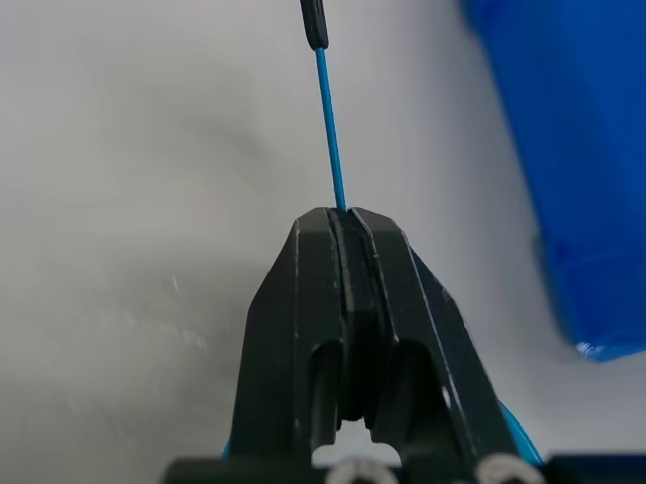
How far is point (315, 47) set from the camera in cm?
9.3

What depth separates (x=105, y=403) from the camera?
103 mm

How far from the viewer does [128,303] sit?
0.372ft

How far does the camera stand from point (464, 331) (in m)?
0.060

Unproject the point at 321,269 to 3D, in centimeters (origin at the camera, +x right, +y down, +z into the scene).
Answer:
(0.0, 0.5, 6.4)

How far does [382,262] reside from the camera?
6.5 cm

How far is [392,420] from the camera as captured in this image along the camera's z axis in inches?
2.46

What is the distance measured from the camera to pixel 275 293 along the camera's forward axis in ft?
0.206

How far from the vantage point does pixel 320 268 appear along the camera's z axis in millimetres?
64

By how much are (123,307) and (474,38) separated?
0.200 meters

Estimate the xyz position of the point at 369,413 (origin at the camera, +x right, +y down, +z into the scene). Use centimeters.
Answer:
(0.8, 3.0, 6.6)

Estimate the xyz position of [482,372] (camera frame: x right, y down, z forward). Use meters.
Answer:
(0.024, 0.019, 0.056)

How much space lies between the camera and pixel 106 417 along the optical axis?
3.99 inches
